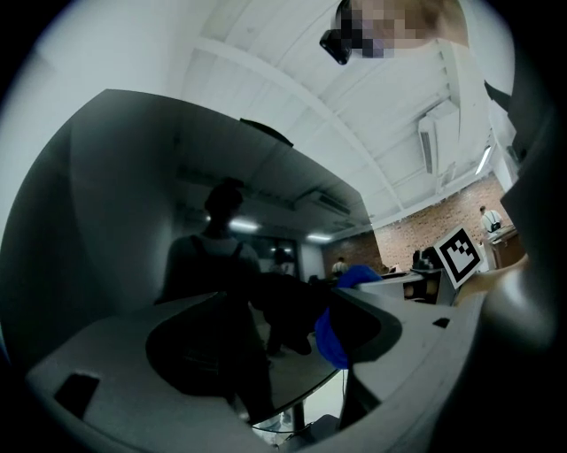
Question: For this image, is the point at [391, 289] less than 30 centimetres away from the camera?
Answer: yep

